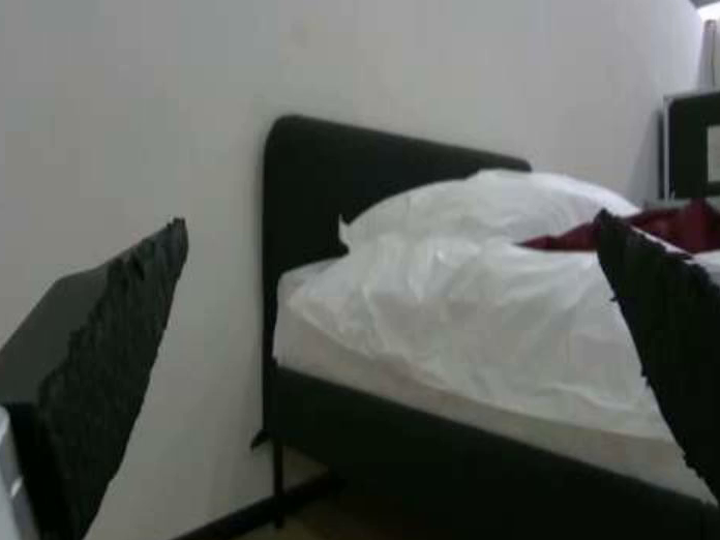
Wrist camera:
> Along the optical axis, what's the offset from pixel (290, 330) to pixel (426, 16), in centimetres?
Roughly 50.8 cm farther from the camera.
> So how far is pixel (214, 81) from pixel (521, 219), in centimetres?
The distance is about 76.6 cm.
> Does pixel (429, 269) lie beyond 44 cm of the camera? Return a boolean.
true
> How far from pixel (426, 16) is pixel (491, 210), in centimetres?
Approximately 77.8 cm.
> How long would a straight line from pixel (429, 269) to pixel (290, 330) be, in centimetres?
About 40.8 cm, straight-line.
